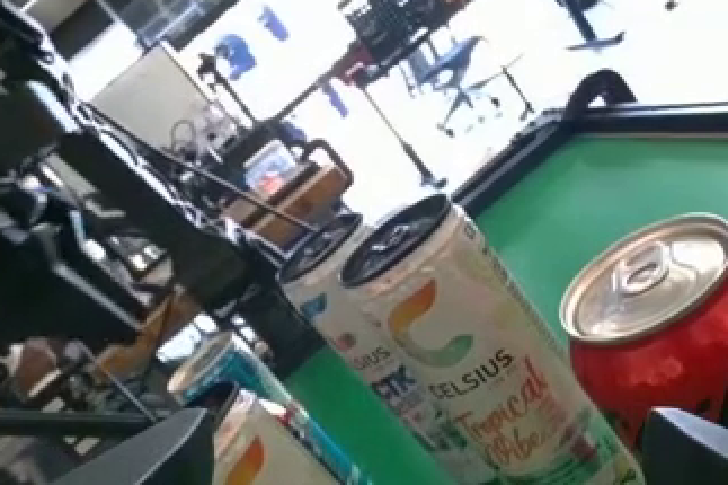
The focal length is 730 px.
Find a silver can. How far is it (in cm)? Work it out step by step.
Position in the image: (429, 283)
Edges: (449, 417), (549, 333)
Apparent span = sqrt((549 - 449)^2 + (417 - 333)^2) = 131 px
Actual span: about 5.4 cm
Distance = focal length * actual span / apparent span = 730 * 5.4 / 131 = 30.1 cm
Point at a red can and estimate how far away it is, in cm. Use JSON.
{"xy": [688, 325], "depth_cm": 19.6}
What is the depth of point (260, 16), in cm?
351.8
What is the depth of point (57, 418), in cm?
73.0
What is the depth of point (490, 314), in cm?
28.7
